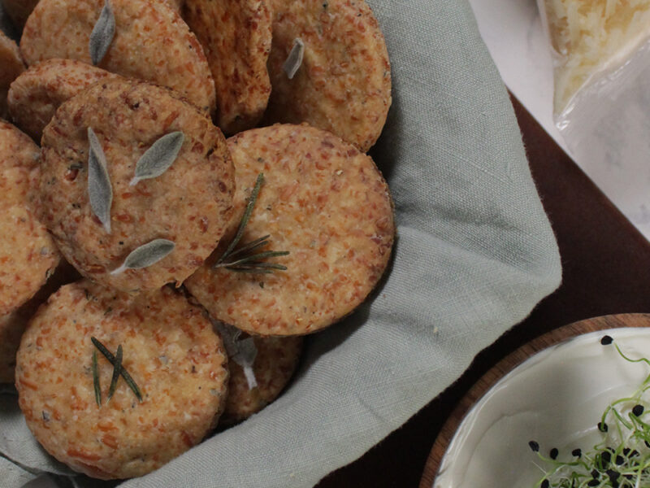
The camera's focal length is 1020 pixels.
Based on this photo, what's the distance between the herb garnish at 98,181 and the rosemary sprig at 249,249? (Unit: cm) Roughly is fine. approx. 5 cm
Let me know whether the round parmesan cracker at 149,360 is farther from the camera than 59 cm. no
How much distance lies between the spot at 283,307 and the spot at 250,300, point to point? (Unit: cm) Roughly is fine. approx. 1 cm
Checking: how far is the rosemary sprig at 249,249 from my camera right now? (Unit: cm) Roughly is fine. approx. 29 cm
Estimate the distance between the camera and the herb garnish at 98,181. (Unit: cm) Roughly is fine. approx. 27 cm
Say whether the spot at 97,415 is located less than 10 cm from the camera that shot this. no
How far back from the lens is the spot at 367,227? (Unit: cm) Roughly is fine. approx. 29 cm
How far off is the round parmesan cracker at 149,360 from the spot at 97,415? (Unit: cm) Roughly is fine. approx. 2 cm
